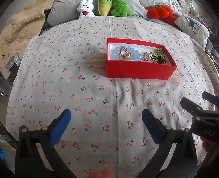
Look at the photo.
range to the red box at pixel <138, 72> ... 6.9 inches
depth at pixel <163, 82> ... 7.3 inches
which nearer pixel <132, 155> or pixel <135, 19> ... pixel <132, 155>
